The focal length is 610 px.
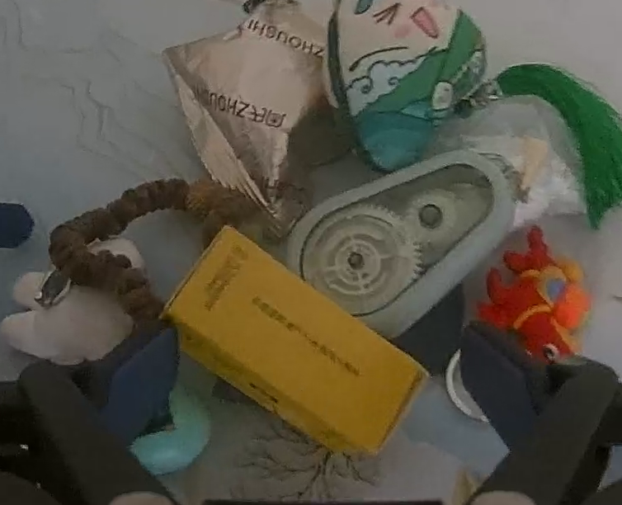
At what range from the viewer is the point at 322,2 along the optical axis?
217 mm

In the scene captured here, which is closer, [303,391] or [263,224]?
[303,391]

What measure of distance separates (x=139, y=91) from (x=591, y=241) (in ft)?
0.69

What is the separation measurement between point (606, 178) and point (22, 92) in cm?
27.0

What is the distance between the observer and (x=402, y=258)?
0.20 m

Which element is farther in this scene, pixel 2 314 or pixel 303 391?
pixel 2 314

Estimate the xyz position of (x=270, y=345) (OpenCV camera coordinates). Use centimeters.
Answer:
(-1.1, 2.5, 16.1)

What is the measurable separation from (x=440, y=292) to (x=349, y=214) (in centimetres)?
4.0

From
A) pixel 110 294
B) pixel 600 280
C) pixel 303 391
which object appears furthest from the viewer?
pixel 600 280

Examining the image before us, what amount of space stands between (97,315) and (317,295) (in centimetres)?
7.2

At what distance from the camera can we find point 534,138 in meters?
0.21

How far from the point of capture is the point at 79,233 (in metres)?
0.19

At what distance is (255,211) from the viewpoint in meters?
0.22

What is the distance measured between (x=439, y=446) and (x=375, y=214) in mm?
79

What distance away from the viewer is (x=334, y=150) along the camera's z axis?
230 mm

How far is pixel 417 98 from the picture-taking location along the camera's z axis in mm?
200

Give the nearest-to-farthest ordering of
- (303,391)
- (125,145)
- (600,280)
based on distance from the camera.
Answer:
(303,391) → (600,280) → (125,145)

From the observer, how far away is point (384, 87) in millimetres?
197

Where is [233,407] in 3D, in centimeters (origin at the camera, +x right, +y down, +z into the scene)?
(-2.5, 5.1, 19.8)

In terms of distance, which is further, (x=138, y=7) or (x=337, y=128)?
(x=138, y=7)

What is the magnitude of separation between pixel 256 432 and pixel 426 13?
154 mm

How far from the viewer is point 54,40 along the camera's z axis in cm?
29.8

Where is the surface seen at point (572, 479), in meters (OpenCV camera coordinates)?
(0.030, 0.027, 0.064)
